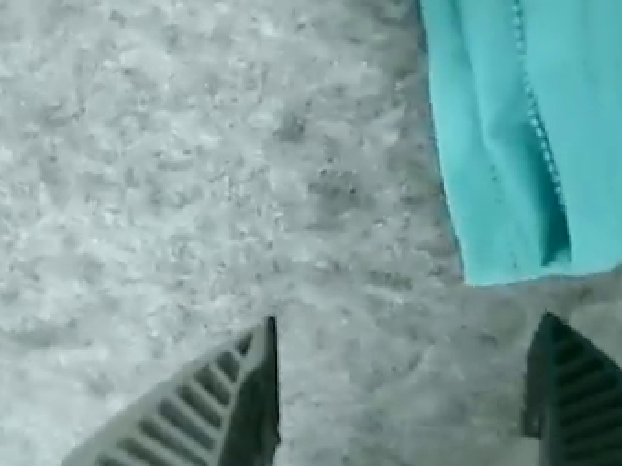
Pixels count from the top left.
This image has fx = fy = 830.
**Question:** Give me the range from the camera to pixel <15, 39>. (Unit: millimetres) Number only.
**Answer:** 152

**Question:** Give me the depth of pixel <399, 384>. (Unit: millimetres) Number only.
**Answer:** 198

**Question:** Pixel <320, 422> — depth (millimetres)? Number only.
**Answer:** 206

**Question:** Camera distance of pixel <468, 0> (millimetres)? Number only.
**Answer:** 135

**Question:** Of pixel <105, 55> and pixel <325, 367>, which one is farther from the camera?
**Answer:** pixel <325, 367>

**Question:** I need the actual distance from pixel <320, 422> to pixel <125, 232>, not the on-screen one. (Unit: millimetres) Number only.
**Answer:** 69

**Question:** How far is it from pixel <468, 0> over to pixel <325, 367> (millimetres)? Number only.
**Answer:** 95

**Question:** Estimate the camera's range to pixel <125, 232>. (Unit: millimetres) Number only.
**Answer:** 176

